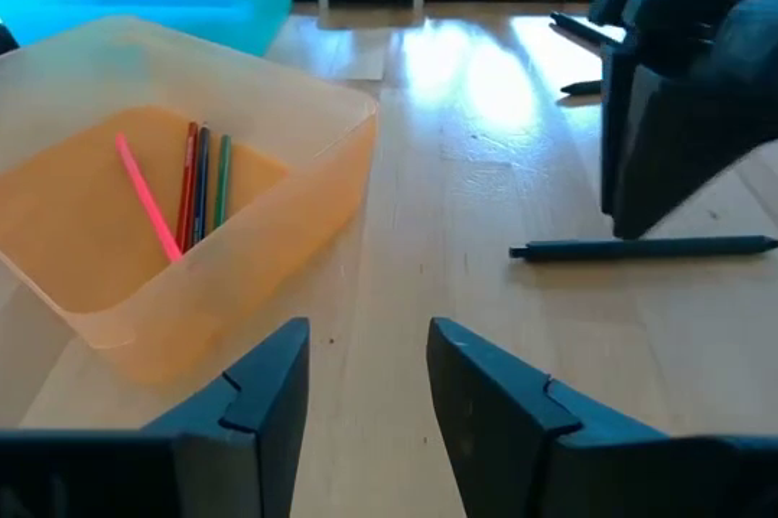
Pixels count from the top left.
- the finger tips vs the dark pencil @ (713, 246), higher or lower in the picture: Lower.
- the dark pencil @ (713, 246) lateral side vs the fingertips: Right.
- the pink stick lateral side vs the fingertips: Left.
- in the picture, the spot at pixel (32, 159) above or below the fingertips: Above.
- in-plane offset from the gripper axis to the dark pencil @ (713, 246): 7.9 inches right; 0.8 inches down.
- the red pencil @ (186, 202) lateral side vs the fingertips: Left.
